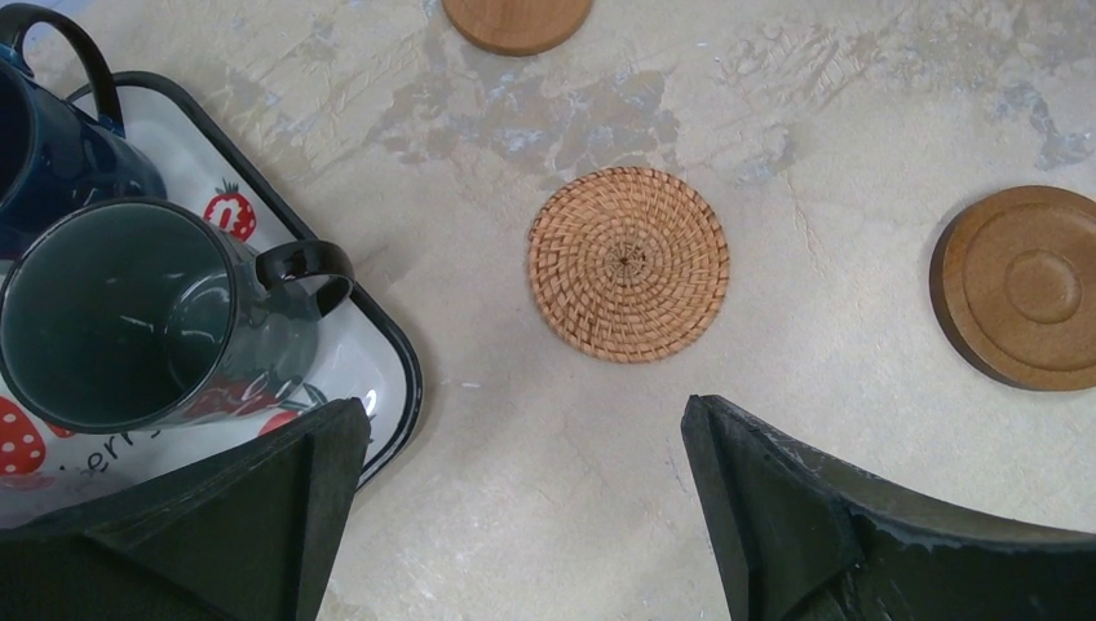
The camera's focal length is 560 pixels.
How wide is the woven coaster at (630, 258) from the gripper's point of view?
107 mm
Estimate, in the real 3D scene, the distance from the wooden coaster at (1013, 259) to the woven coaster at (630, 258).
205 mm
